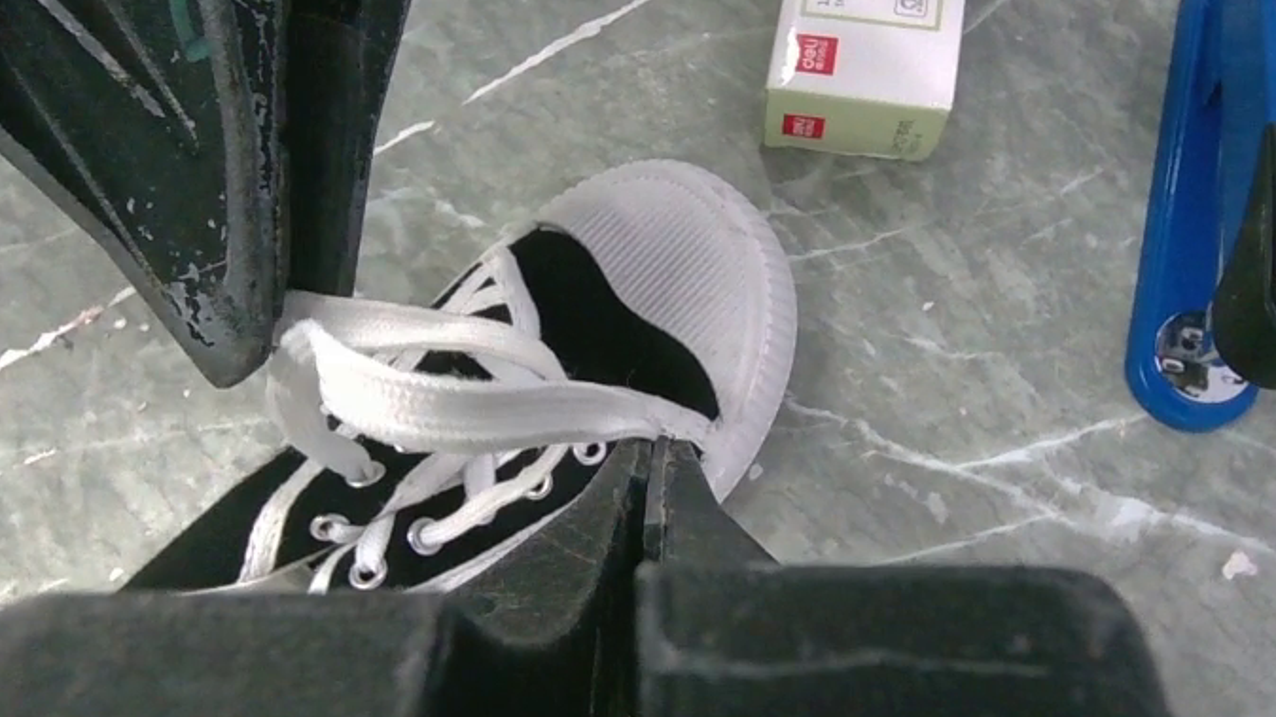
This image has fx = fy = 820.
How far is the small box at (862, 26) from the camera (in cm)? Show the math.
True size ≈ 5.3 cm
Endpoints: (781, 18), (960, 37)
Size in the image = √((960 - 781)² + (37 - 18)²) = 180 px
Distance from the camera = focal length × true size / size in the image = 820 × 5.3 / 180 = 24.1 cm
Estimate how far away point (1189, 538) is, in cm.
23.7
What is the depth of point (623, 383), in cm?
21.4
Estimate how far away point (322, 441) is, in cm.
17.3
